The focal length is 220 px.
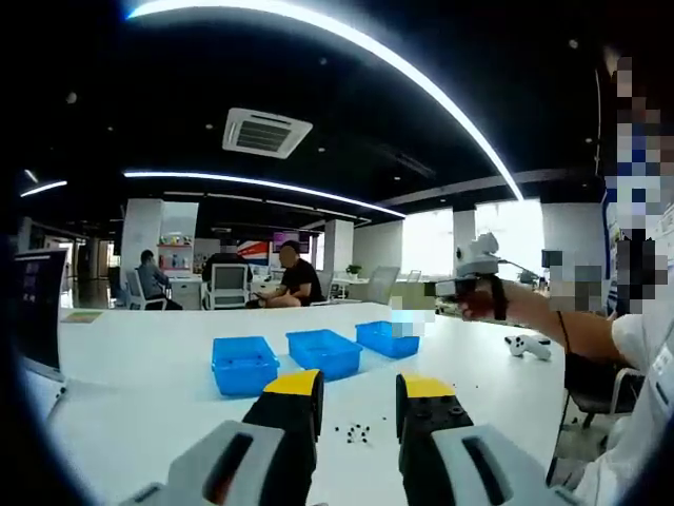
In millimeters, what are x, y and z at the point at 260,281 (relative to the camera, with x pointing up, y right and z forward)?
(-105, -1322, 2971)

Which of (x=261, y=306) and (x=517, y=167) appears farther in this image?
(x=517, y=167)

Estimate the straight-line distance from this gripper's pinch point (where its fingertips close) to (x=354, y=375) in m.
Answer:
0.344

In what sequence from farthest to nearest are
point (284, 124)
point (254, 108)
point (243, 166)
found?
point (243, 166) > point (284, 124) > point (254, 108)

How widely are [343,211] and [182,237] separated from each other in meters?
3.842

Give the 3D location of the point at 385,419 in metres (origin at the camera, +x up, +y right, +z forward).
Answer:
(-0.215, 0.048, 0.280)

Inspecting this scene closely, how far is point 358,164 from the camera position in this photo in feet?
10.916

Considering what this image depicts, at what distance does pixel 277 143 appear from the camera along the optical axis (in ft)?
7.374

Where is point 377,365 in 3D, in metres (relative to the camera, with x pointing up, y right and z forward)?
(-0.210, 0.056, 0.486)

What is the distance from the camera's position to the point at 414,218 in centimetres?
539.2

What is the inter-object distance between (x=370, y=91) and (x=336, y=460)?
8.182 feet

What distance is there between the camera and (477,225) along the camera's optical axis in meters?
4.368

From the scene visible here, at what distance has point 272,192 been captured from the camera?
4378mm

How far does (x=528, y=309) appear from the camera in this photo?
0.289 m

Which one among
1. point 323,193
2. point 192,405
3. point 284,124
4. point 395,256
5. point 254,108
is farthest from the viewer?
point 395,256

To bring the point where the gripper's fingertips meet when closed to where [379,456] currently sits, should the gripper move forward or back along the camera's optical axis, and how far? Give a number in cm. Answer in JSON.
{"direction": "forward", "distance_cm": 7.4}

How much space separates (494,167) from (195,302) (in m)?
4.949

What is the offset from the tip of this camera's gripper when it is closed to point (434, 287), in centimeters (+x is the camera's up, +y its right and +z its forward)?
(3.1, 13.0, 21.0)

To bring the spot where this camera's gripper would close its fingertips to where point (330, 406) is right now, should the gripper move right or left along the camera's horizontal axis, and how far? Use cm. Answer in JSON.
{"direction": "left", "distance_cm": 3.5}

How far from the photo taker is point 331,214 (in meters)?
5.556

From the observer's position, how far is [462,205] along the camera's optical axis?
15.091 feet

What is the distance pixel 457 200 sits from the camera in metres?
4.545

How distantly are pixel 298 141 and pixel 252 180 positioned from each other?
1.581 m

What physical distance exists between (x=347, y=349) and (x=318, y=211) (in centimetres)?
520.7

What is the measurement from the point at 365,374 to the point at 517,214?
494.9 centimetres

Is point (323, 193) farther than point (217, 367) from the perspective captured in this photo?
Yes

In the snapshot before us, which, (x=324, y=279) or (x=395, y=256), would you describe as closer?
(x=324, y=279)
